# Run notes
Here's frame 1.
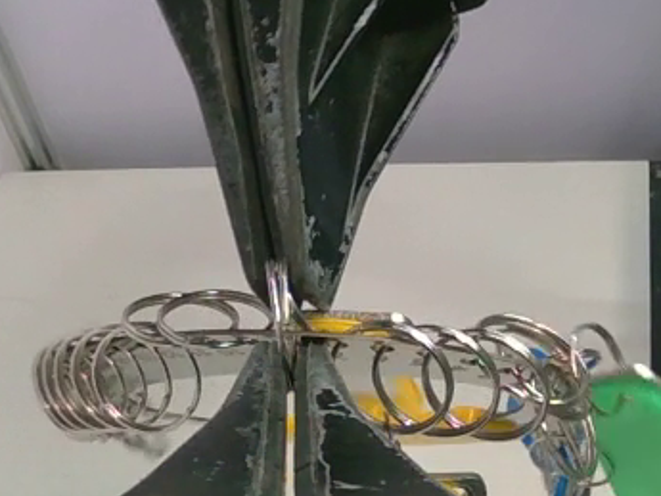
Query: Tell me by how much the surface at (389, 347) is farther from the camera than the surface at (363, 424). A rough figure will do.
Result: Approximately 40 millimetres
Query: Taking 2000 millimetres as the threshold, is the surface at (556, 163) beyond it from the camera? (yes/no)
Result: No
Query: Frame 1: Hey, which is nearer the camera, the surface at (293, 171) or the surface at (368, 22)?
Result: The surface at (293, 171)
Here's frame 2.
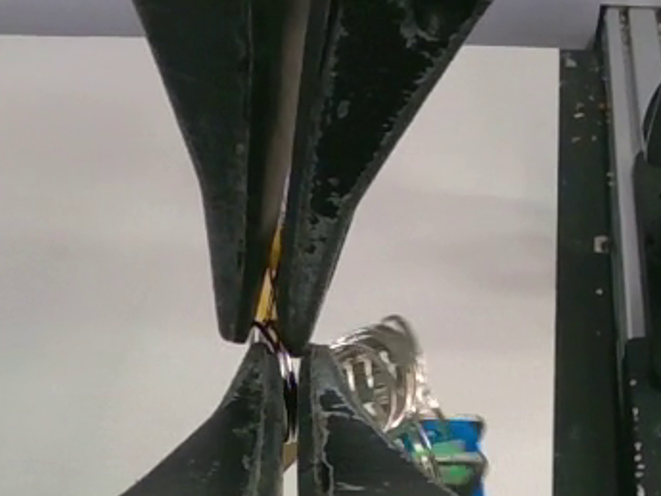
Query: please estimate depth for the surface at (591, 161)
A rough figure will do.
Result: Approximately 601 millimetres
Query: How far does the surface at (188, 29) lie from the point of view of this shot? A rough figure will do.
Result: Approximately 98 millimetres
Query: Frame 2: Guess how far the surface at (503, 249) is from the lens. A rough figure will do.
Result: Approximately 538 millimetres
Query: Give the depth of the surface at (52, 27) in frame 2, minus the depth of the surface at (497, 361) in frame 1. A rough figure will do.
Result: 709 millimetres
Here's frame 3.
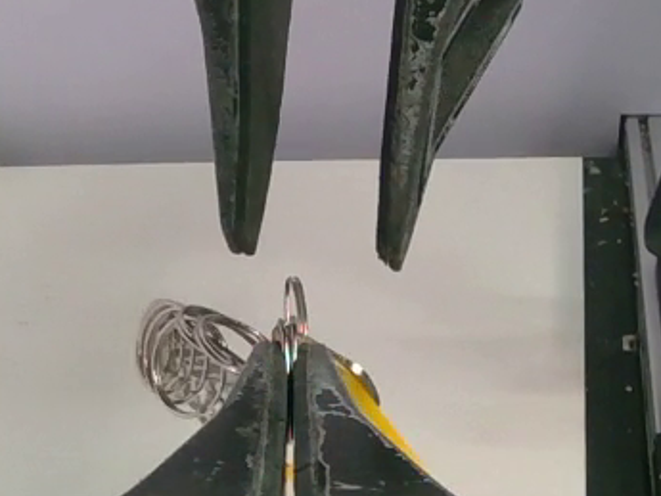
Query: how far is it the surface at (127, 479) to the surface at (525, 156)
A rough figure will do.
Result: Approximately 503 millimetres
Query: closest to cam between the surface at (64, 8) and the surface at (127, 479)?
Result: The surface at (127, 479)
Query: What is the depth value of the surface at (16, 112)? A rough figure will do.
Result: Approximately 925 millimetres
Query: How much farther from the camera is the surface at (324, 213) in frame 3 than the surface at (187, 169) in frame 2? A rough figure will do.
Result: 110 millimetres
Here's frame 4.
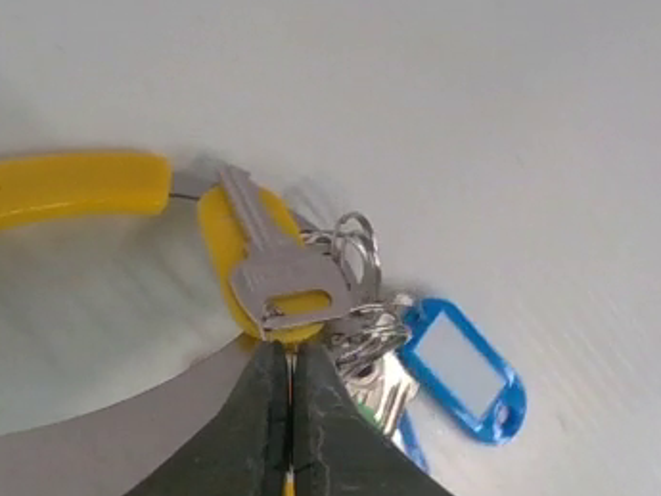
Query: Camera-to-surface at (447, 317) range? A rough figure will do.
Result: Approximately 226 millimetres
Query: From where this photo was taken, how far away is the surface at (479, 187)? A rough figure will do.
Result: Approximately 237 millimetres
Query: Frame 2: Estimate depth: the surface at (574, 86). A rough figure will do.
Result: Approximately 671 millimetres
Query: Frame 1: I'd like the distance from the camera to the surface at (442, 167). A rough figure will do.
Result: Approximately 786 millimetres
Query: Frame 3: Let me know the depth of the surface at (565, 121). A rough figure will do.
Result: Approximately 795 millimetres
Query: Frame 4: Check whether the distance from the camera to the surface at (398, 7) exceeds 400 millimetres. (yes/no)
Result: No
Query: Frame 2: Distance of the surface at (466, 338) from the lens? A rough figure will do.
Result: Approximately 488 millimetres
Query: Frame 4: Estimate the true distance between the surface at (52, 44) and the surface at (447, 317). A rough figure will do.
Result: Approximately 123 millimetres
